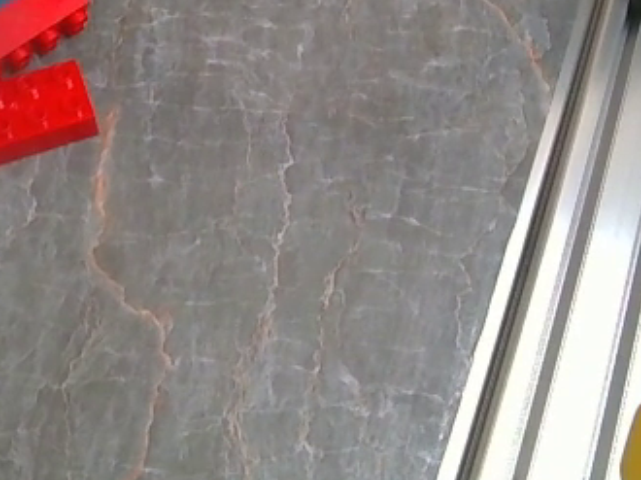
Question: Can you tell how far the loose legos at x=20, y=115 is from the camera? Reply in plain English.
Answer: 0.337m, roughly.

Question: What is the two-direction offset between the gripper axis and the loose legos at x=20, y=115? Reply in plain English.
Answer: It's 0.099m left and 0.061m down in the gripper's frame.

